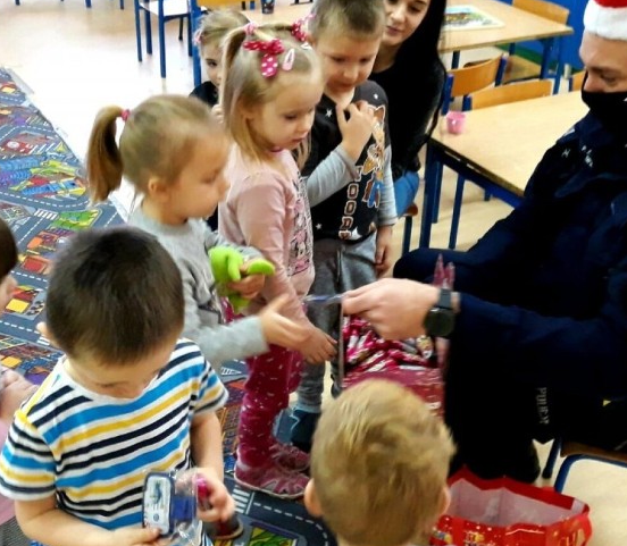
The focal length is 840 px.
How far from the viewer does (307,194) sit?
2.21 metres

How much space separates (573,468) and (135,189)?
171 cm

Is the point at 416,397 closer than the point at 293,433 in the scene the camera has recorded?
Yes

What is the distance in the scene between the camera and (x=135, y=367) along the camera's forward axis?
3.97ft

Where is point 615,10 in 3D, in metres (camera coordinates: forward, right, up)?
(1.75, 0.63, 0.55)

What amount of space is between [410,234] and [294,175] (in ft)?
5.88

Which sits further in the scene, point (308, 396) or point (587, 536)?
point (308, 396)

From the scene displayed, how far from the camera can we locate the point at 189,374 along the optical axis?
1.38 m

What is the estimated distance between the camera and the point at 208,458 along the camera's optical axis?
58.1 inches

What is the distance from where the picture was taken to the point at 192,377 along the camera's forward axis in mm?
1386

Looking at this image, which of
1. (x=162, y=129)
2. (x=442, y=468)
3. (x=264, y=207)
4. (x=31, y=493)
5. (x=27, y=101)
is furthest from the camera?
(x=27, y=101)

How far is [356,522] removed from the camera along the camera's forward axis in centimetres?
100

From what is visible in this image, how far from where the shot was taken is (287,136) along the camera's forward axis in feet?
6.39

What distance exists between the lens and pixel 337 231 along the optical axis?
2.38 metres

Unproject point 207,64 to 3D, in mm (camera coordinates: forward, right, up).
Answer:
(2666, -334, 658)

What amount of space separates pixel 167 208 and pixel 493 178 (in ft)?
5.03

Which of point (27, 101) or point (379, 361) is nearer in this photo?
point (379, 361)

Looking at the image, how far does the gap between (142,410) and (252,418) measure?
1.10 metres

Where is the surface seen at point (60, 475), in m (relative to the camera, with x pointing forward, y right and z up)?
(1.28, -0.39, -0.31)

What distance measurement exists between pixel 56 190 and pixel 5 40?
2.94m

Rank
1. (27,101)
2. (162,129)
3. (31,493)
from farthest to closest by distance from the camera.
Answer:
(27,101)
(162,129)
(31,493)

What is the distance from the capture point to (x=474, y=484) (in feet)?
6.81

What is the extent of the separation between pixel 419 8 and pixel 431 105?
319 mm
